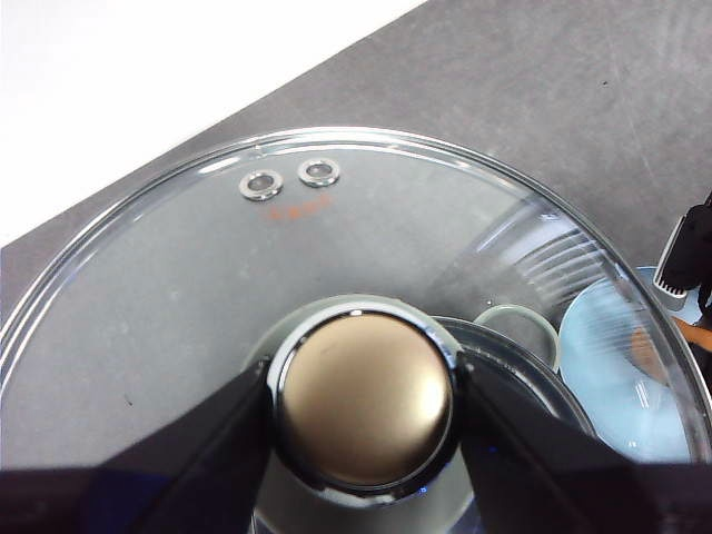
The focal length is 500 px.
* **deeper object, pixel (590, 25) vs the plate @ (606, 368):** pixel (590, 25)
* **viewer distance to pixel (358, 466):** 0.101 m
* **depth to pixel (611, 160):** 0.604 m
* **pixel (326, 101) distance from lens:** 0.701 m
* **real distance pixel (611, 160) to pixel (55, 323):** 0.607 m
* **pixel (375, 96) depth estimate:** 0.694 m
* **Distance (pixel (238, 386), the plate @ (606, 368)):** 0.440 m
